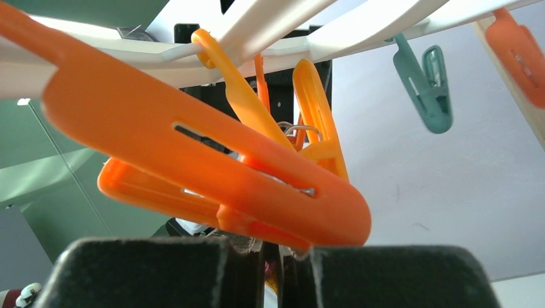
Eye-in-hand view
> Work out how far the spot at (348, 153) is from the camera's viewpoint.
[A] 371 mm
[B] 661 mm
B
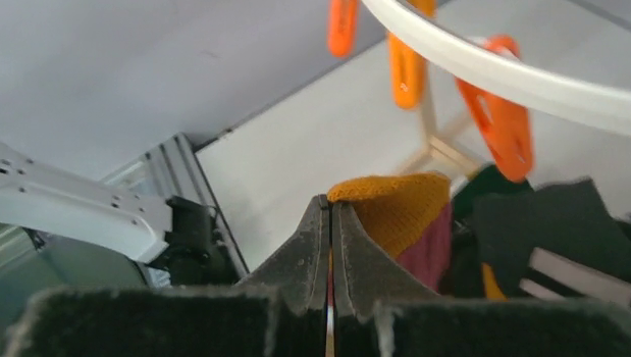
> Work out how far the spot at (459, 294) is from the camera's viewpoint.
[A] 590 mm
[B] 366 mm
B
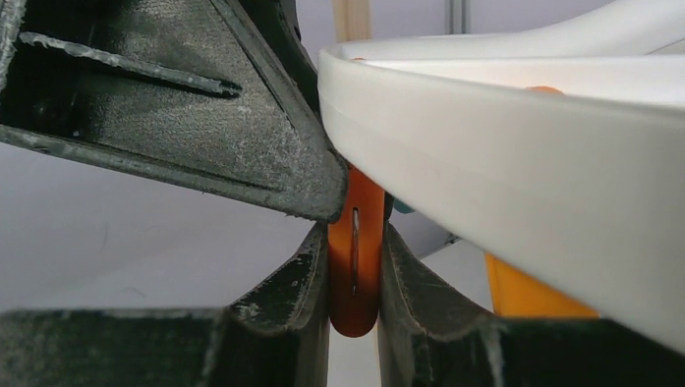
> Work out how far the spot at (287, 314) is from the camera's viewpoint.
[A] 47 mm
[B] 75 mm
B
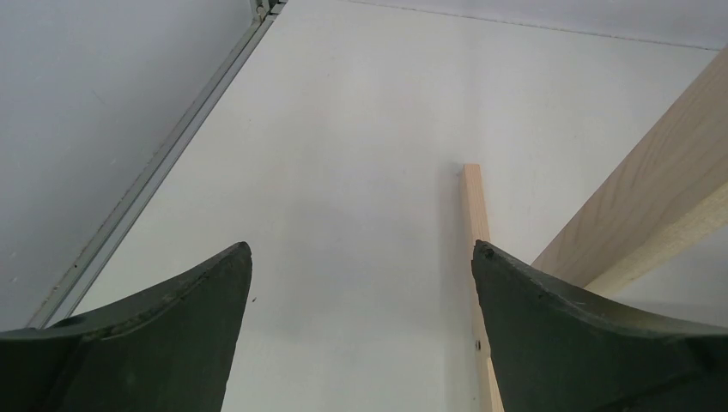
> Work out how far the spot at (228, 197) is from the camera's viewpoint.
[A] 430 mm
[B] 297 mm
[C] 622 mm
B
